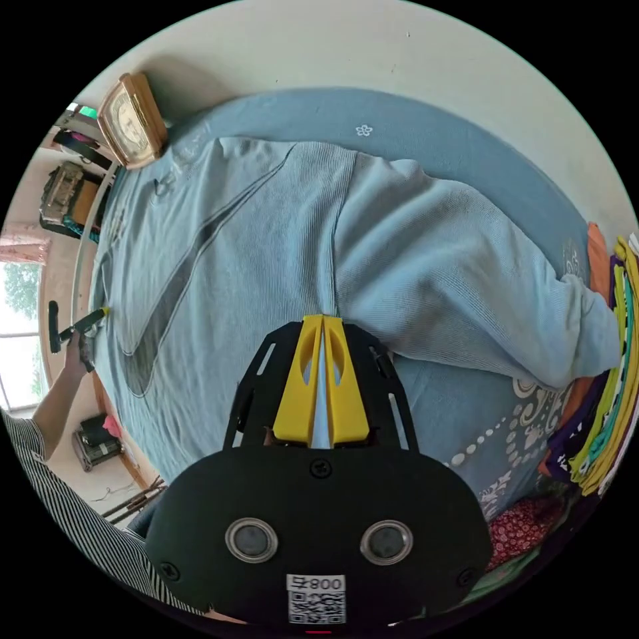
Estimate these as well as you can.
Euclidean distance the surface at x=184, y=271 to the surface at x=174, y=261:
1.6 inches.
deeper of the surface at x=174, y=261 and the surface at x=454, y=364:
The surface at x=174, y=261.
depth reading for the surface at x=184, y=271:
9.8 inches.
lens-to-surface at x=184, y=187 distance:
9.6 inches.
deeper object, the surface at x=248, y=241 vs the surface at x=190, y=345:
The surface at x=190, y=345.
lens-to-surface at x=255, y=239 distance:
8.4 inches.
